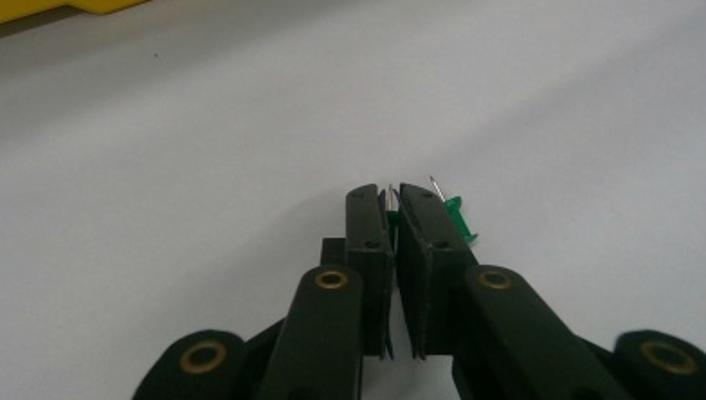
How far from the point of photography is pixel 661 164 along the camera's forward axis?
13.0 centimetres

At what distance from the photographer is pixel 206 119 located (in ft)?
0.428

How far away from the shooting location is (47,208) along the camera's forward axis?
11.3 centimetres

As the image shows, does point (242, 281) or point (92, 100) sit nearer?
point (242, 281)

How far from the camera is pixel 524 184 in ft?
0.408

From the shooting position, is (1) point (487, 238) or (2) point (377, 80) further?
(2) point (377, 80)

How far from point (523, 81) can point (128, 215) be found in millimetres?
141

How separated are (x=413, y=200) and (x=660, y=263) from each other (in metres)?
0.081

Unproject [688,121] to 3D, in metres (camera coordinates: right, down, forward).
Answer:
(0.119, -0.028, 0.139)

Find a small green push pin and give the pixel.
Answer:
(391, 217)

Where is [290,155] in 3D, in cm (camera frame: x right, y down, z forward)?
(-2.0, -1.4, 12.5)

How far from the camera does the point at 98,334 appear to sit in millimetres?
98

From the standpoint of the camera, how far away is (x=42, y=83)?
0.441 feet

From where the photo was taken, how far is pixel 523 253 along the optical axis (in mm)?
114

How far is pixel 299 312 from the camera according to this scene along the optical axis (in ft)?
0.200

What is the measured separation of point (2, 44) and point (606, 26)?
23.5 centimetres

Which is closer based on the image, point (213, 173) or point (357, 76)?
point (213, 173)

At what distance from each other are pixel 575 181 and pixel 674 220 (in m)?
0.031
